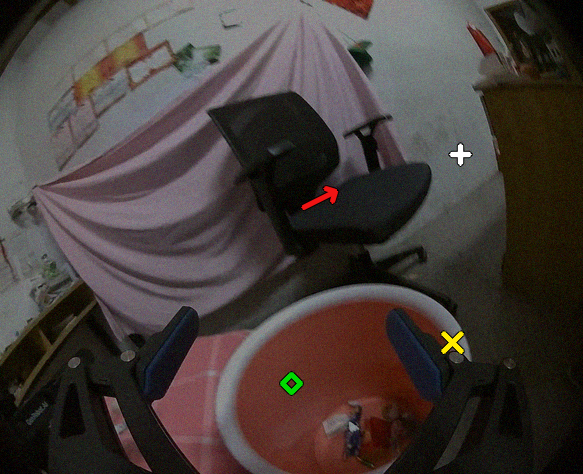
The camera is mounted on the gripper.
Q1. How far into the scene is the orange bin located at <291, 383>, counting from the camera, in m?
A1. Approximately 0.304 meters.

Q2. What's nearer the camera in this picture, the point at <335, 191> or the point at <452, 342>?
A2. Looks like the point at <452, 342>.

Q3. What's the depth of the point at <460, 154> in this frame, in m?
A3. Around 1.129 meters.

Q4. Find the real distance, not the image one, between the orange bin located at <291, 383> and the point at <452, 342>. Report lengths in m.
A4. 0.246 meters

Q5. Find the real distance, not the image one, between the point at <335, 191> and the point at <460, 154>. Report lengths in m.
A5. Around 1.167 meters.

